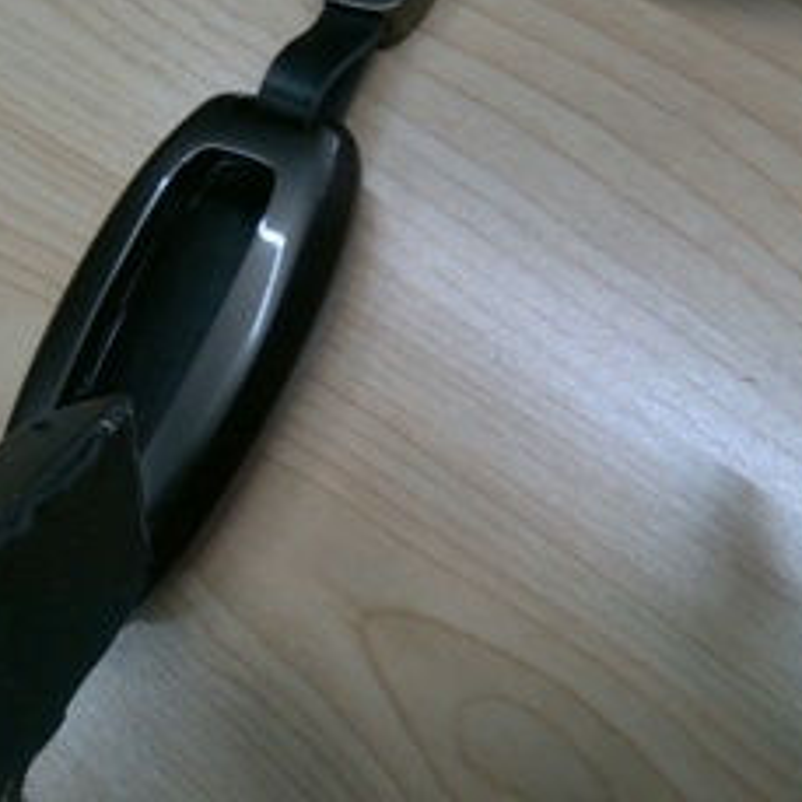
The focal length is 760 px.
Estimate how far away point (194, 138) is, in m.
0.123
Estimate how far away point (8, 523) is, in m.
0.063
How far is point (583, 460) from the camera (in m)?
0.120
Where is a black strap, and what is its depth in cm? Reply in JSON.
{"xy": [320, 64], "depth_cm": 12.9}
